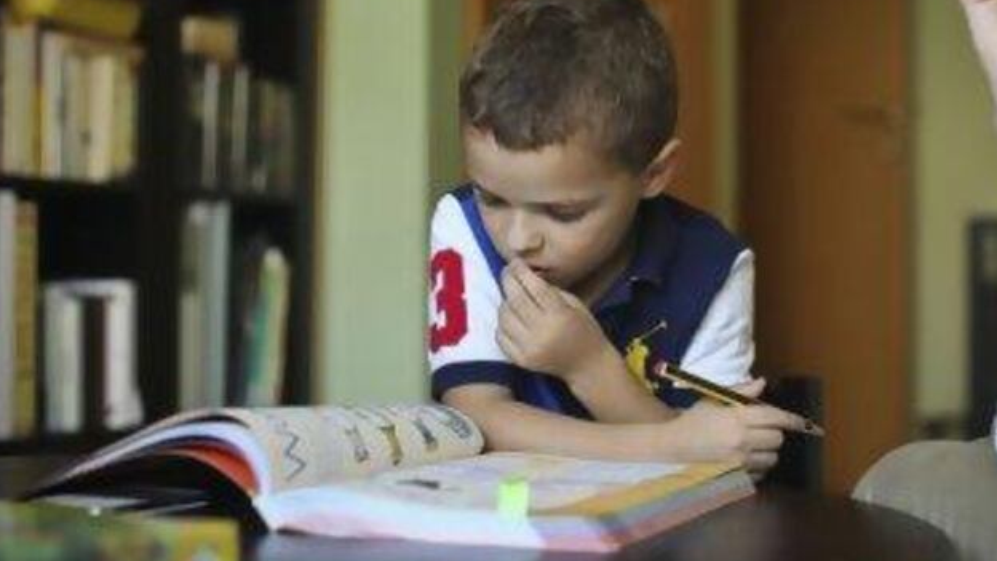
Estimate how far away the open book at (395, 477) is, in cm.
83.6
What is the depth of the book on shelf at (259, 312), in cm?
298.2
